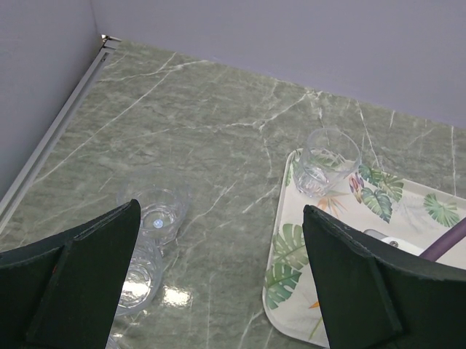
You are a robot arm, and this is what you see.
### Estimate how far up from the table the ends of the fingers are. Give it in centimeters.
26.3

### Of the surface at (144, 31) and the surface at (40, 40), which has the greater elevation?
surface at (40, 40)

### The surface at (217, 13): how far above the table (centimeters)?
9.7

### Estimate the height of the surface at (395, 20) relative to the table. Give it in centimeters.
17.1

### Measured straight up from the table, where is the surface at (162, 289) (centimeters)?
0.0

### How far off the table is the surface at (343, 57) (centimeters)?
8.1

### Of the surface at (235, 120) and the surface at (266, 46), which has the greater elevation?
surface at (266, 46)

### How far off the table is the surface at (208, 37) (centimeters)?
4.5

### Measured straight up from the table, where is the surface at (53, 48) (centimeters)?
5.7

